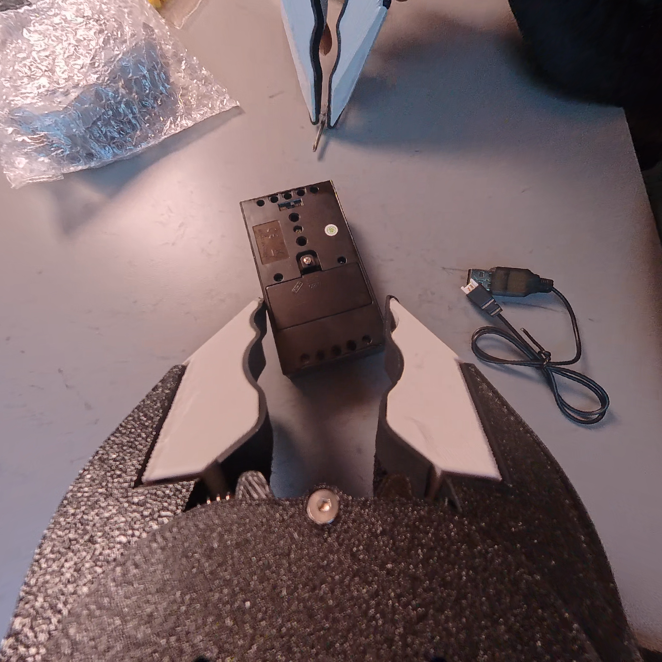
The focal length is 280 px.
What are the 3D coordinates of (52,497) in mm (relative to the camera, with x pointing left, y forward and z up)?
(140, 139, -83)

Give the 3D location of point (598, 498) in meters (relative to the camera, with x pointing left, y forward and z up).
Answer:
(-0.135, 0.140, -0.085)

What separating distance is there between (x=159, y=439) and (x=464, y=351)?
153 mm

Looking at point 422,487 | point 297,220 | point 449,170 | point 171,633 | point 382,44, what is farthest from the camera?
point 382,44

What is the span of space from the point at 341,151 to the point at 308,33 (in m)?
0.063

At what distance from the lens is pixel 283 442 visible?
0.147 m

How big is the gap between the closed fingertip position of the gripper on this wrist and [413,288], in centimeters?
5.6

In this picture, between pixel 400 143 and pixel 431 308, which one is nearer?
pixel 431 308

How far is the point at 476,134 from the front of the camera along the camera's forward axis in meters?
0.207

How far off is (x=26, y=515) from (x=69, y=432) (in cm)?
4.0

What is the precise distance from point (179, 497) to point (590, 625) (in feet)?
0.239

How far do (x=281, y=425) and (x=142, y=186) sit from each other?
0.619 feet

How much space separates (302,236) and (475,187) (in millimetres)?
132

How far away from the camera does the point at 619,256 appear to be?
7.03 inches

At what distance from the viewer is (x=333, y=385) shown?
0.156 meters

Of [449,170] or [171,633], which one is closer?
[171,633]

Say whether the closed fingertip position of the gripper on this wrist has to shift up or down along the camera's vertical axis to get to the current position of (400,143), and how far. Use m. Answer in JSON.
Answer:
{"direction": "up", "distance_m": 0.124}

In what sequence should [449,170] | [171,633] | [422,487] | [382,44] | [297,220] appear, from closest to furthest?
[171,633]
[422,487]
[297,220]
[449,170]
[382,44]

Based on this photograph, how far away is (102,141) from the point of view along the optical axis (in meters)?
0.181

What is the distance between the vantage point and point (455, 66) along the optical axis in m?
0.227

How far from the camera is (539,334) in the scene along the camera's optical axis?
164 mm

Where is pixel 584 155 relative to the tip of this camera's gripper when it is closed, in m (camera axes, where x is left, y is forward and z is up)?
(-0.184, 0.049, 0.113)

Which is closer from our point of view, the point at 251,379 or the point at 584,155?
the point at 251,379

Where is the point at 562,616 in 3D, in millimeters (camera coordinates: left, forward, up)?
(-33, 40, -41)

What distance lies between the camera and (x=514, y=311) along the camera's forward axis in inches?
6.63

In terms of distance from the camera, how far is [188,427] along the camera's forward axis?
0.234 ft

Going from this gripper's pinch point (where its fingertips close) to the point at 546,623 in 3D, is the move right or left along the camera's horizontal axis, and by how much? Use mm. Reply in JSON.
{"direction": "right", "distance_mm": 31}
